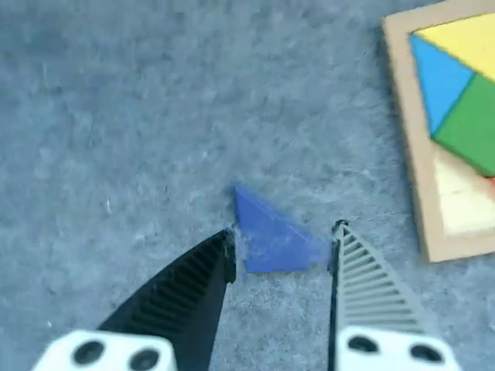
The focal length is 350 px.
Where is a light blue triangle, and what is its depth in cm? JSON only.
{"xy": [444, 77], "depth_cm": 16.0}
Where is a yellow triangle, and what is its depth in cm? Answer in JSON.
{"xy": [468, 38], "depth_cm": 15.8}
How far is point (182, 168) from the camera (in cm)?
17.8
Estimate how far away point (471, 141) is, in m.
0.16
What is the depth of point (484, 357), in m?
0.18
